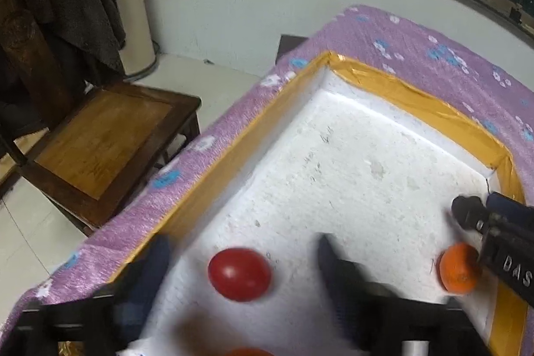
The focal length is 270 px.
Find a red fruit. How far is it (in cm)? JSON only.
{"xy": [240, 274], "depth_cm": 11.8}
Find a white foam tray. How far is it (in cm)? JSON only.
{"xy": [355, 177], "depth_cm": 18.4}
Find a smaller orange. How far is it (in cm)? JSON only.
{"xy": [458, 267], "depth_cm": 11.5}
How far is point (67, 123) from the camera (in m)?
0.647
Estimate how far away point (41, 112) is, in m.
0.571
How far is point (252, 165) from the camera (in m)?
0.178
